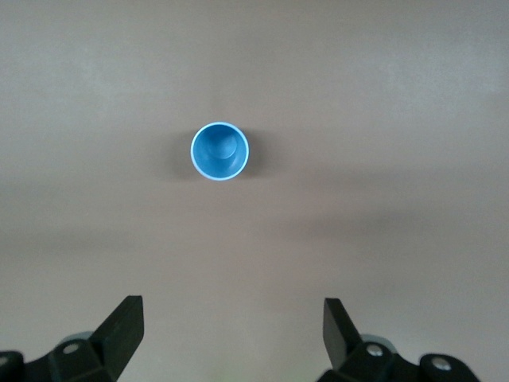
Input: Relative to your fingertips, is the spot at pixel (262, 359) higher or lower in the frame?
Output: Lower
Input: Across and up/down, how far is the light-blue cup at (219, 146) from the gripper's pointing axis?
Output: Left: 4.7cm, up: 9.4cm
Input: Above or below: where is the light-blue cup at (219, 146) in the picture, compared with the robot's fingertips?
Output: Above
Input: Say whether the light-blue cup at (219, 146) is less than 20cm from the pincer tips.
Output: Nope
